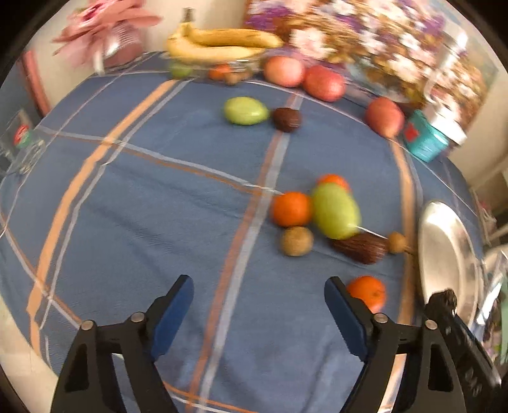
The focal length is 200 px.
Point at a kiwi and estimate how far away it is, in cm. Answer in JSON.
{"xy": [297, 240], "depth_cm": 16.1}
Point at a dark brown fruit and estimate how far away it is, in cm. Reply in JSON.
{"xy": [362, 249], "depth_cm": 16.4}
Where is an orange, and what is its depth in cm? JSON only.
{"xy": [368, 292], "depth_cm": 14.0}
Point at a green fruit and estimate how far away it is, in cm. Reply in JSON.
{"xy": [335, 211], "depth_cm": 15.0}
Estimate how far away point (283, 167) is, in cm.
21.2
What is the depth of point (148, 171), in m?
0.185
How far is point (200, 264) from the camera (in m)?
0.158
